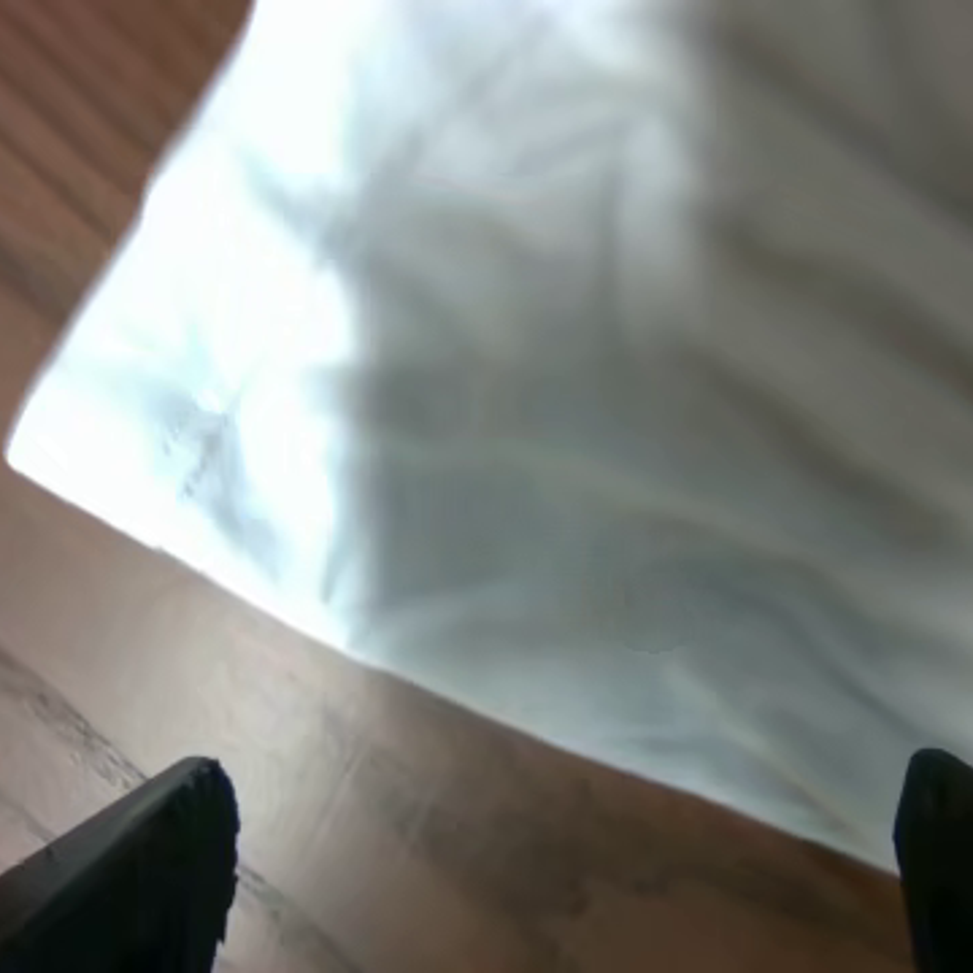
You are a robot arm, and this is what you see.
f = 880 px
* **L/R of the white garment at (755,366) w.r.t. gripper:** Right
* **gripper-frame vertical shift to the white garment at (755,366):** 0.9 inches up
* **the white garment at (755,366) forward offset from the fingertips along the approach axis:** 3.0 inches
